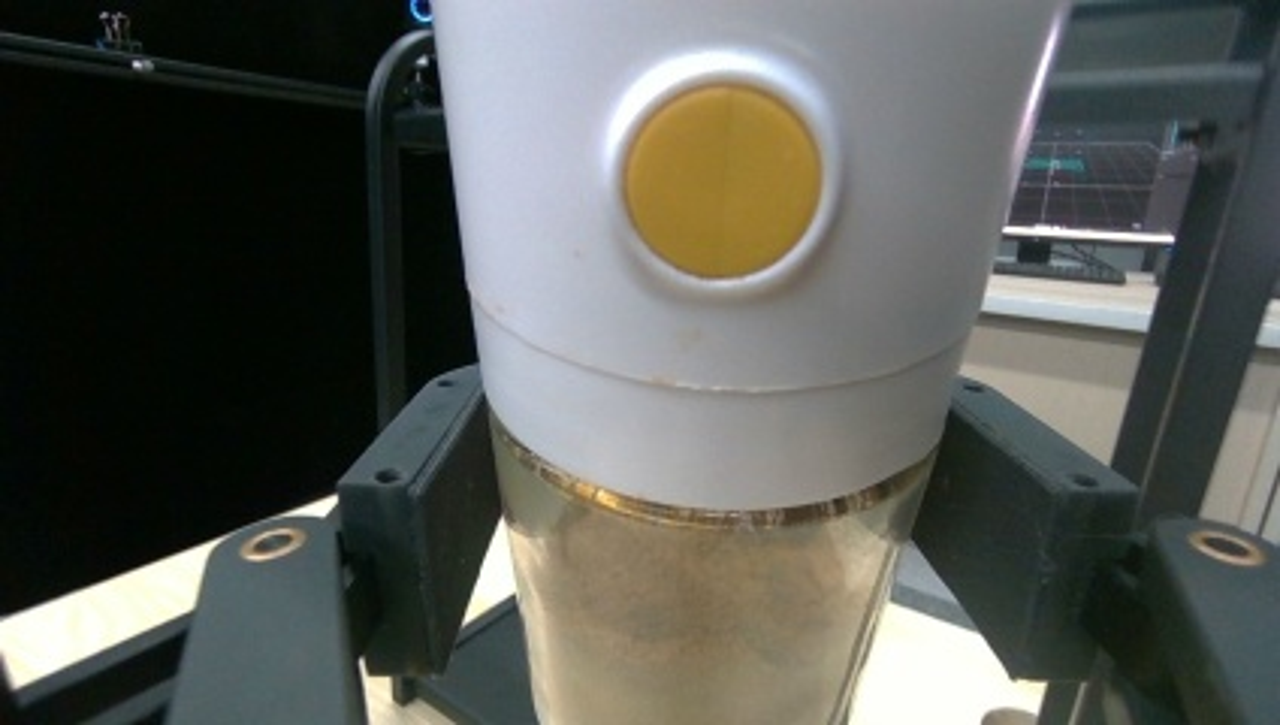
depth at the yellow button @ (720, 179) = 5 cm
